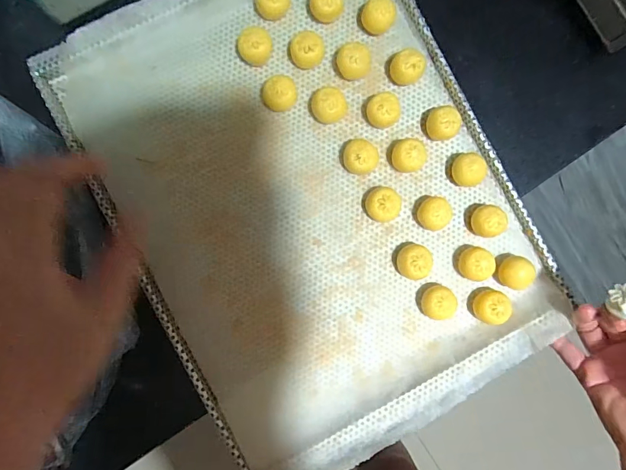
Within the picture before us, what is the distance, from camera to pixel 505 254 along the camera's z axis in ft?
1.125

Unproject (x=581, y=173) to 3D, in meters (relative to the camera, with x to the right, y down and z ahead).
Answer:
(0.810, -0.186, 1.183)

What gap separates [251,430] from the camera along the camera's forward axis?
1.039ft

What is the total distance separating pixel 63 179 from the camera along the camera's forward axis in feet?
0.991

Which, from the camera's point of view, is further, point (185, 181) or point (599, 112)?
point (599, 112)

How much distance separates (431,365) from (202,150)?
0.861 ft

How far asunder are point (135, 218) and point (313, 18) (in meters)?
0.227

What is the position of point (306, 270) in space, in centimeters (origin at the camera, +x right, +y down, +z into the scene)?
(-0.5, 3.0, 33.2)

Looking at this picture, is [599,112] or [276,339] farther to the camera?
[599,112]

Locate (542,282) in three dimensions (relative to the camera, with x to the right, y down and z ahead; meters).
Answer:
(0.197, 0.040, 0.337)

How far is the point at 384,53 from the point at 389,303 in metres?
0.218

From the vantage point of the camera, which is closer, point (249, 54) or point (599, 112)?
point (249, 54)

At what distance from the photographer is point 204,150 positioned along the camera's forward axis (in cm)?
33.0

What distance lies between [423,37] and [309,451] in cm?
35.8

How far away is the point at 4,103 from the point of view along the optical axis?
30.8 centimetres

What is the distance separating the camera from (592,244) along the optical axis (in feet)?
3.915

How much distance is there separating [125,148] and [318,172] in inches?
6.29

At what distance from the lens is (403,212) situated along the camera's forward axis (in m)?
0.340

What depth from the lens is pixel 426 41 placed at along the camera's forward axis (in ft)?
1.116

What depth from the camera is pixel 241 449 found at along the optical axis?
1.029ft

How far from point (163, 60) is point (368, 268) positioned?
0.245 m
